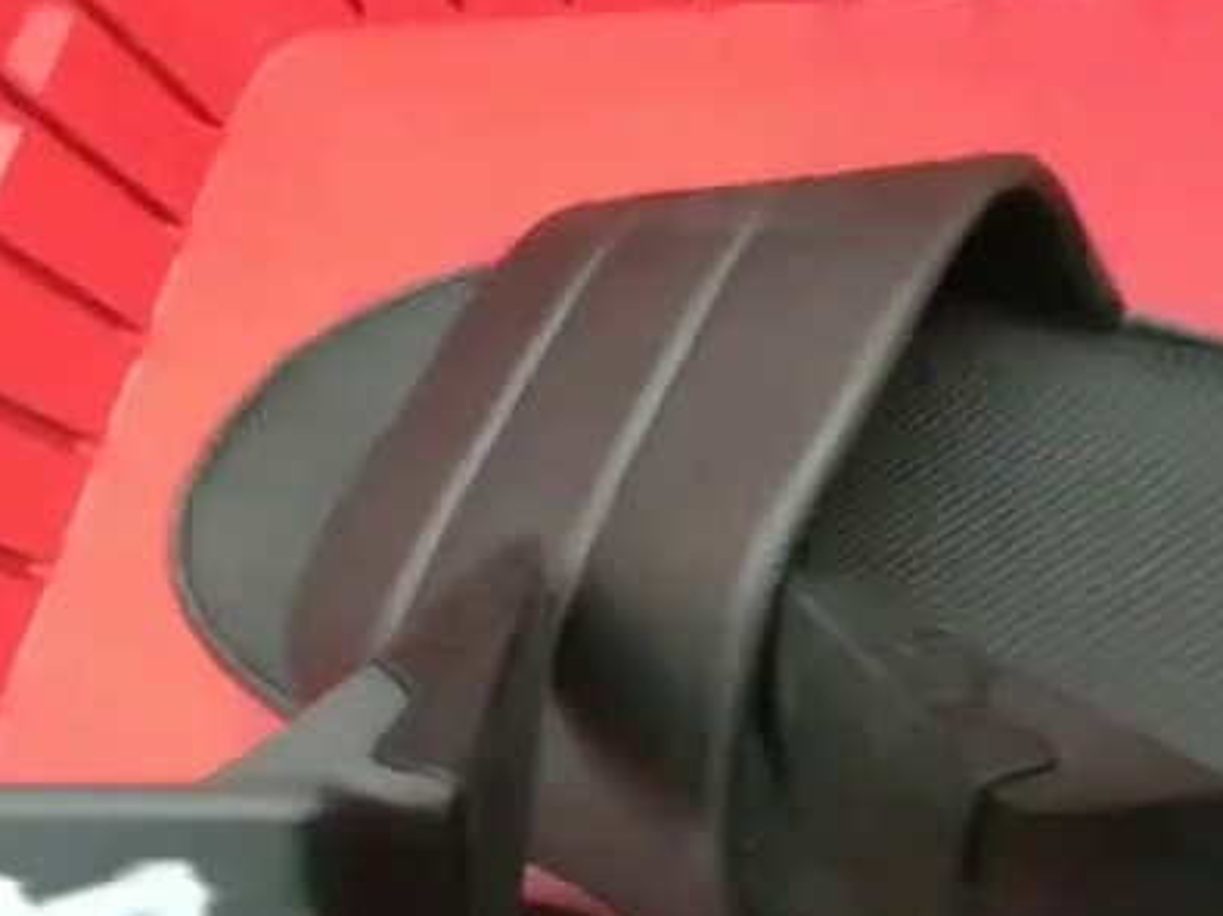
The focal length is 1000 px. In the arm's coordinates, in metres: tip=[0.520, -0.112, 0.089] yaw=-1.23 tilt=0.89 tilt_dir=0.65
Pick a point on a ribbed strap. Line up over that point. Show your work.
Ribbed strap: at (743, 430)
Where the gripper would land: (639, 570)
Gap right in the picture ≈ 0.012 m
Gap up in the picture ≈ 0.014 m
Picture right, in the arm's axes = (cos(yaw), sin(yaw)) = (cos(-1.23), sin(-1.23)) = (0.334, -0.942)
Picture up, in the arm's axes = (-sin(yaw), cos(yaw)) = (0.942, 0.334)
Move = gap right · picture right + gap up · picture up = 0.012 · (0.334, -0.942) + 0.014 · (0.942, 0.334) = (0.017, -0.007) m
New position = tip + move = (0.520, -0.112) + (0.017, -0.007) = (0.537, -0.119) m
Length of the move = √(0.017² + (-0.007)²) = 0.018 m
Lined up before moving (within 0.02 m)? 0.018 < 0.02, so yes
